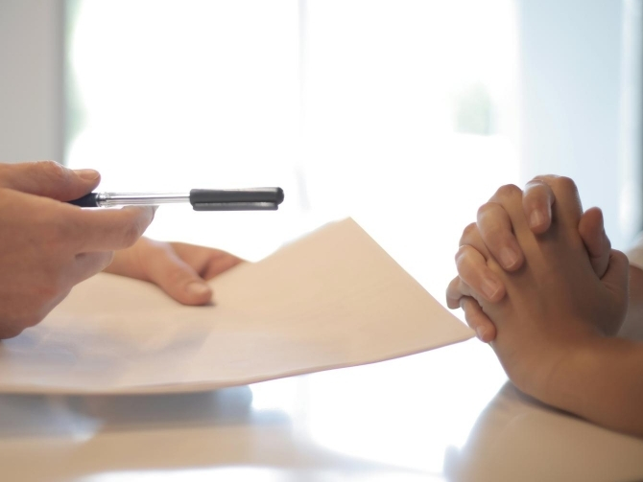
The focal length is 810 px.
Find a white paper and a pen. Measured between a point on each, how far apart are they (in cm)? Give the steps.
White paper: pixel (226, 334), depth ~ 45.7 cm
Pen: pixel (191, 197), depth ~ 43.5 cm
Gap across the image ~ 7.8 cm
Depth gap = 45.7 - 43.5 = 2.2 cm
Straight-line distance = sqrt(gap across the image**2 + depth gap**2) = sqrt(7.8**2 + 2.2**2) = 8.1 cm
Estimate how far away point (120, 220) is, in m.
0.425
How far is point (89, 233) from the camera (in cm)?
42.2
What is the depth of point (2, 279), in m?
0.427
